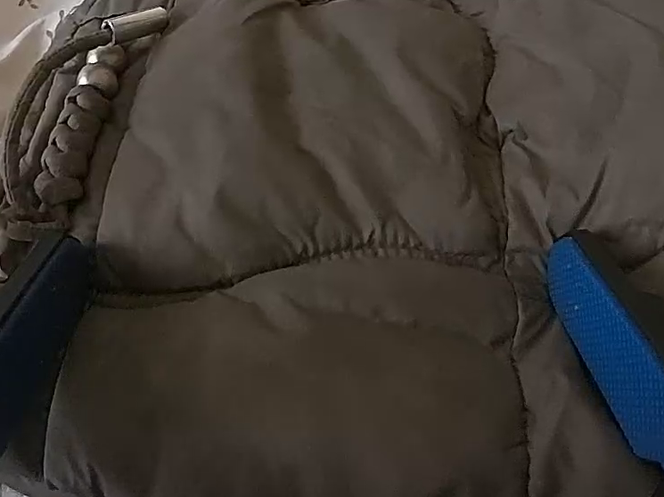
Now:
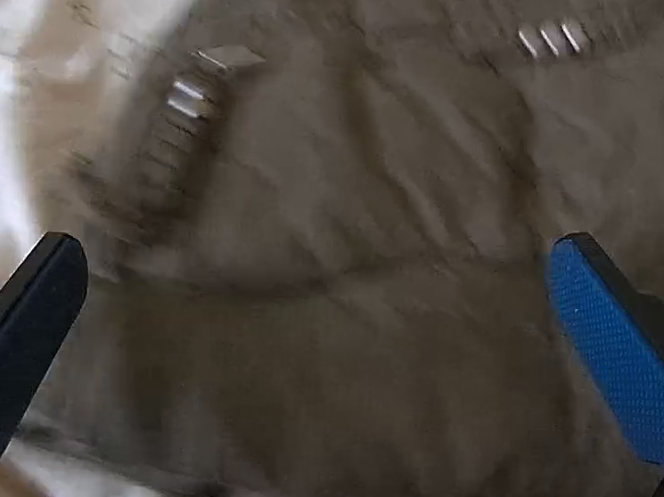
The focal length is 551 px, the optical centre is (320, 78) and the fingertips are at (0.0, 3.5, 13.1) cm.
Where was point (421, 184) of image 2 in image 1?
[343, 156]
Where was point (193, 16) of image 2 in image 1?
out of view
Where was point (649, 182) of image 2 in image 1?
[640, 137]
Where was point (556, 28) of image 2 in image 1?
out of view
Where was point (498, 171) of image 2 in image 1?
[447, 136]
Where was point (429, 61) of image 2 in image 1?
[371, 5]
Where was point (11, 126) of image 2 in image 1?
out of view
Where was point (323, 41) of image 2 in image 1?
out of view
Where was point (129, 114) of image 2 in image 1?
[29, 90]
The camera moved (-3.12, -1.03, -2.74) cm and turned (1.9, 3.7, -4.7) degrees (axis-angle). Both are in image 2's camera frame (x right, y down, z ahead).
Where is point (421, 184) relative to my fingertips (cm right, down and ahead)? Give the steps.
Match in image 1: (343, 156)
Lens distortion: small
With the camera's turn undone = (343, 156) rotated by (-1.9, -3.7, 4.7) degrees = (300, 175)
Parallax in x = 300 - 421 = -121 px
Pixels from centre = 300 - 320 = -20 px
Depth = (focal length * move right - pixels from centre * move ahead) / parallax = (551 * (-3.12) - (-20) * (-2.74)) / (-121) = (-1719.12 - 54.8) / (-121) = -1773.92 / (-121) = 14.7 cm
Right of the camera = (x - centre x) * depth / focal length = (421 - 320) * 14.7 / 551 = 2.7 cm
Down from the camera = (y - centre y) * depth / focal length = (184 - 78) * 14.7 / 551 = 2.8 cm
From the fingertips = (right, down, depth) - fingertips = (2.7, 2.8, 14.7) - (0.0, 3.5, 13.1) = (2.7, -0.7, 1.6) cm
Between the fingers? no
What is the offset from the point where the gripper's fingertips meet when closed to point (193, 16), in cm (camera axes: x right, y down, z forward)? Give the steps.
Match in image 1: out of view, so can't triangulate
Depth: about 20.2 cm
Right of the camera = (x - centre x) * depth / focal length = (193 - 320) * 20.2 / 551 = -4.7 cm
Down from the camera = (y - centre y) * depth / focal length = (16 - 78) * 20.2 / 551 = -2.3 cm
From the fingertips = (right, down, depth) - fingertips = (-4.7, -2.3, 20.2) - (0.0, 3.5, 13.1) = (-4.7, -5.8, 7.1) cm
Between the fingers? no
